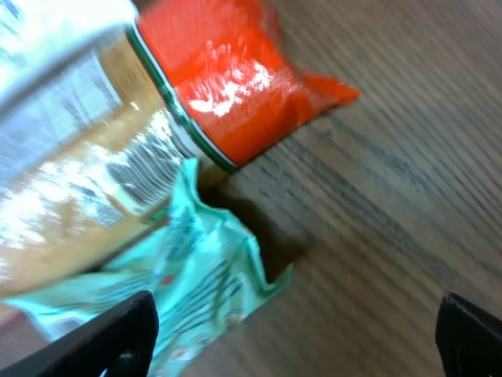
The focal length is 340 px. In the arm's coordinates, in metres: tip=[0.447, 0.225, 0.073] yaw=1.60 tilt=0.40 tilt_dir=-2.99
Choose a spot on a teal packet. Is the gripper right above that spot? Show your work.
Teal packet: at (195, 263)
Where the gripper would land: (303, 250)
Gap right in the image ~ -0.045 m
Gap up in the image ~ 0.000 m
Image right, in the arm's axes = (cos(yaw), sin(yaw)) = (cos(1.60), sin(1.60)) = (-0.029, 1.000)
Image up, in the arm's axes = (-sin(yaw), cos(yaw)) = (-1.000, -0.029)
Move = gap right * image right + gap up * image up = -0.045 * (-0.029, 1.000) + 0.000 * (-1.000, -0.029) = (0.001, -0.045) m
Target = tip + move = (0.447, 0.225) + (0.001, -0.045) = (0.448, 0.180) m
Length of the move = sqrt(0.001**2 + (-0.045)**2) = 0.045 m
Lined up (within 0.02 m)? 0.045 >= 0.02, so no
